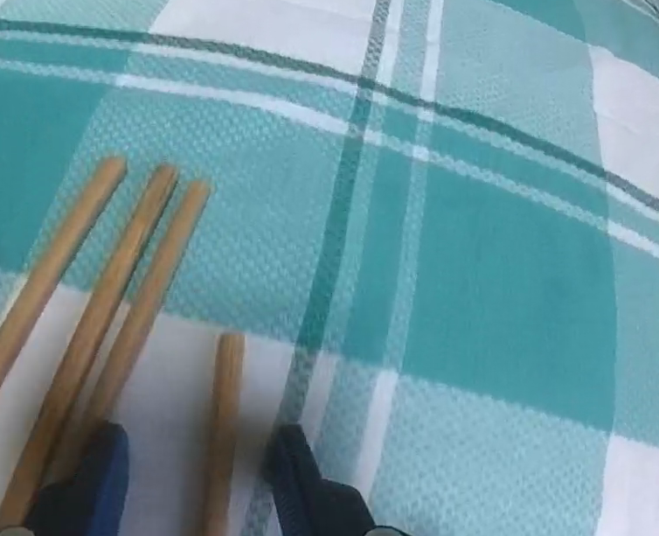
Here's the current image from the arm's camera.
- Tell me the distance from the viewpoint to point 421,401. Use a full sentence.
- Measured from the camera, point 421,401 is 133 millimetres away.
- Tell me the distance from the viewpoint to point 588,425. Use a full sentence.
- Measured from the camera, point 588,425 is 141 millimetres away.
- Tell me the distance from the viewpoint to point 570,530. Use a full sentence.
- Measured from the camera, point 570,530 is 127 millimetres away.
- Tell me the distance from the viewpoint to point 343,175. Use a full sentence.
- Measured from the camera, point 343,175 is 156 millimetres away.
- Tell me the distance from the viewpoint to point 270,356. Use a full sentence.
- Measured from the camera, point 270,356 is 130 millimetres away.
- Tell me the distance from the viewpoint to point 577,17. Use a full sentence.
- Measured from the camera, point 577,17 is 228 millimetres away.
